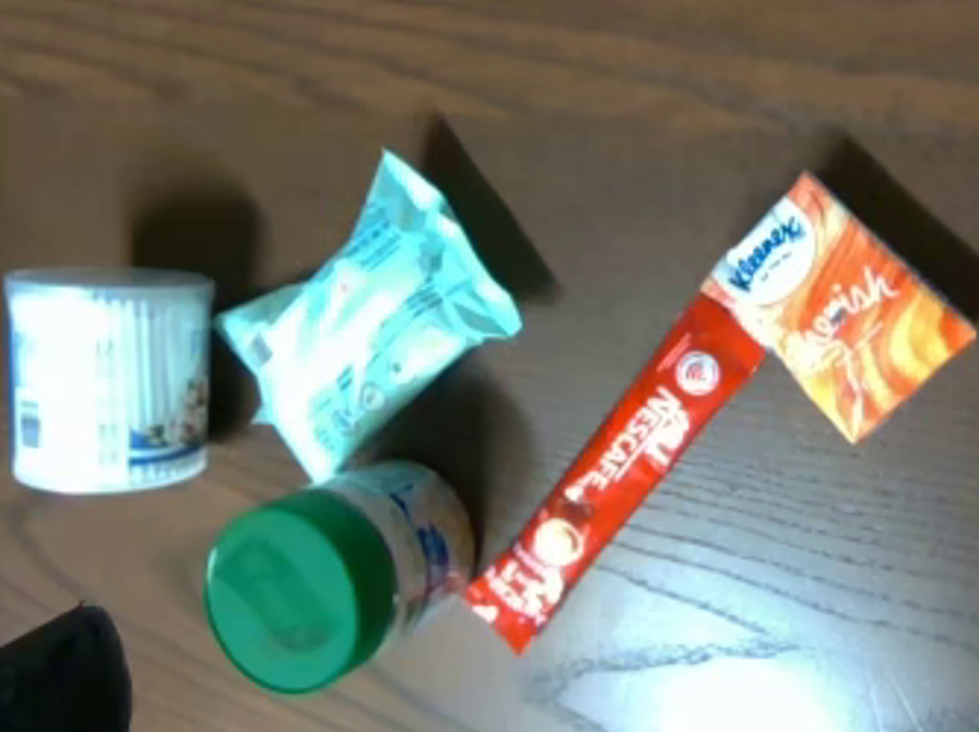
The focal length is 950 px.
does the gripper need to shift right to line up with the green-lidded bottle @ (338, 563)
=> no
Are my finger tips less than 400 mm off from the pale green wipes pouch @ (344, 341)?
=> yes
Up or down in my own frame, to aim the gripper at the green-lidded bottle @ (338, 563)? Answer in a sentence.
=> To aim directly at the green-lidded bottle @ (338, 563), the end effector must shift, in its own frame, down.
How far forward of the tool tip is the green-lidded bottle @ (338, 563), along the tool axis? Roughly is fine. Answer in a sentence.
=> The green-lidded bottle @ (338, 563) lies ahead of the gripper tips, along the gripper axis, by 0.18 m.
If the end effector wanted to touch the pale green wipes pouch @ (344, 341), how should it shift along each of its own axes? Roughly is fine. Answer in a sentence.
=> The hand-frame displacement from the fingertips to the pale green wipes pouch @ (344, 341) is 0.10 m to the left, 0.08 m down and 0.26 m forward.
